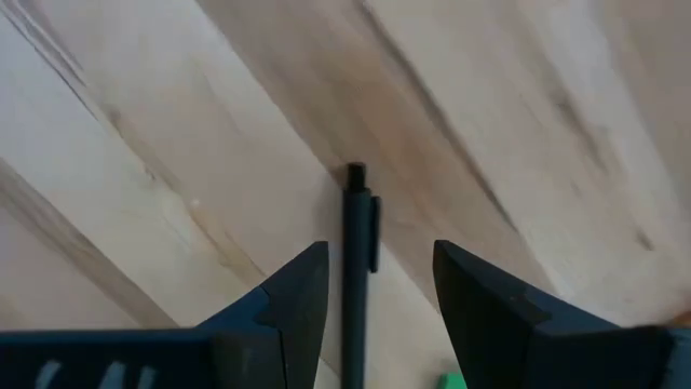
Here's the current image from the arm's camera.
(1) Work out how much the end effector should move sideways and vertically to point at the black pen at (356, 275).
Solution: left: 0.8 cm and down: 1.9 cm
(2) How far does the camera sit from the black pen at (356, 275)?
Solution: about 13.2 cm
